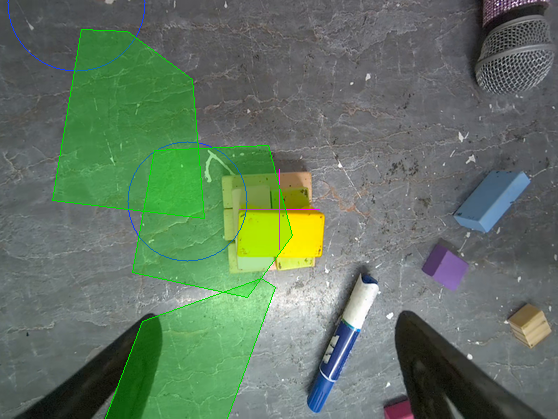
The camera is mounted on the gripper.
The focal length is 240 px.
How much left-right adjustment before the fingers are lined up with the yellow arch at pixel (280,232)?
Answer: Right by 0.2 cm.
